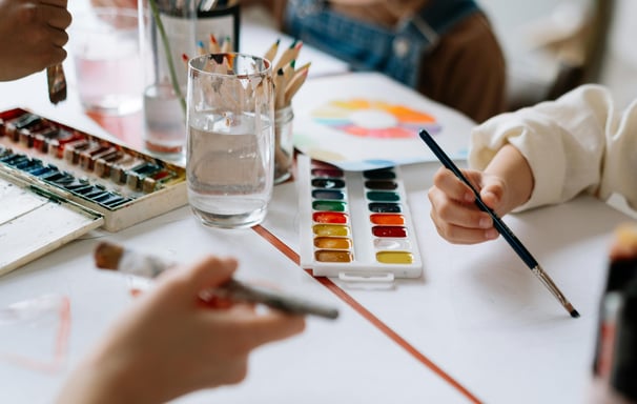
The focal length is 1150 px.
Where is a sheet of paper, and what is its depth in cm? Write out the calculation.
Location: (372, 123)
Edge pixels: (294, 115), (469, 132)
Size in pixels = √((469 - 294)² + (132 - 115)²) = 176 px
Physical size ≈ 17.9 cm
Depth = focal length · physical size / size in pixels = 1150 · 17.9 / 176 = 117.0 cm
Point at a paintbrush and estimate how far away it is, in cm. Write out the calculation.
Location: (224, 290)
Edge pixels: (94, 253), (337, 316)
Size in pixels = √((337 - 94)² + (316 - 253)²) = 251 px
Physical size ≈ 16.7 cm
Depth = focal length · physical size / size in pixels = 1150 · 16.7 / 251 = 76.5 cm
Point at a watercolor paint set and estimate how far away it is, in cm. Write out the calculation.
Location: (355, 223)
Edge pixels: (298, 169), (416, 277)
Size in pixels = √((416 - 298)² + (277 - 169)²) = 160 px
Physical size ≈ 13.4 cm
Depth = focal length · physical size / size in pixels = 1150 · 13.4 / 160 = 96.3 cm
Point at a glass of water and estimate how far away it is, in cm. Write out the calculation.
Location: (230, 139)
Edge pixels: (228, 53), (230, 227)
Size in pixels = √((230 - 228)² + (227 - 53)²) = 174 px
Physical size ≈ 14.3 cm
Depth = focal length · physical size / size in pixels = 1150 · 14.3 / 174 = 94.5 cm
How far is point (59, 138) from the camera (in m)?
1.03
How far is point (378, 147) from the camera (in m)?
1.10
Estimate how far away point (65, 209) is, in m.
0.93
